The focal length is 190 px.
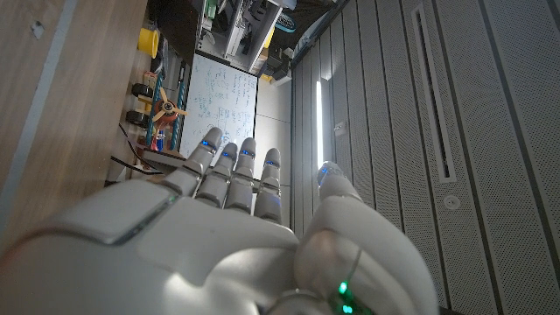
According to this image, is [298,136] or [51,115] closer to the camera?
[51,115]

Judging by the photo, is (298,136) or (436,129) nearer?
(436,129)

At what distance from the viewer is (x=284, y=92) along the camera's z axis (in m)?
2.994

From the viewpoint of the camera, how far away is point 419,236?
124.8cm

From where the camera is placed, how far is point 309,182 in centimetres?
236.7

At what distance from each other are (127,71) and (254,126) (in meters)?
1.891

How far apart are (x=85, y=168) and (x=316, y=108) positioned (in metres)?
2.364

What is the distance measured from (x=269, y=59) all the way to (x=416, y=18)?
5.026 feet

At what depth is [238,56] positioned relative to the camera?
96.10 inches

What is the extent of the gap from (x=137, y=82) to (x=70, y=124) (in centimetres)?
55.0

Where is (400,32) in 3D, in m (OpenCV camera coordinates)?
(1.012, -0.976, 1.581)

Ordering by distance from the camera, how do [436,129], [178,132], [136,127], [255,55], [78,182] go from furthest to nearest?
[255,55] > [178,132] > [436,129] > [136,127] > [78,182]

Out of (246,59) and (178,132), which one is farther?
(246,59)

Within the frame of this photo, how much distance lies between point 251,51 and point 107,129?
2.339 metres

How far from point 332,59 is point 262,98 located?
3.402 ft

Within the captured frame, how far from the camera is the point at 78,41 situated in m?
0.258

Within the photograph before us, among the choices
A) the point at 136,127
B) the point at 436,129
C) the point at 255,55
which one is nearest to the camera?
the point at 136,127

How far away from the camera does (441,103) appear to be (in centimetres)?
124.4

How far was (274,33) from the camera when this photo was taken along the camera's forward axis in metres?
2.337

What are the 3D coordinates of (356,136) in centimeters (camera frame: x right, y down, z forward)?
(75.4, -22.7, 181.6)

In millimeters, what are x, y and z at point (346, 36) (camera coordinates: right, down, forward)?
(780, -1299, 2163)

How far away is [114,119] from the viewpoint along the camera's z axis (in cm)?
41.8

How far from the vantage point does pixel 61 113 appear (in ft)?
0.803
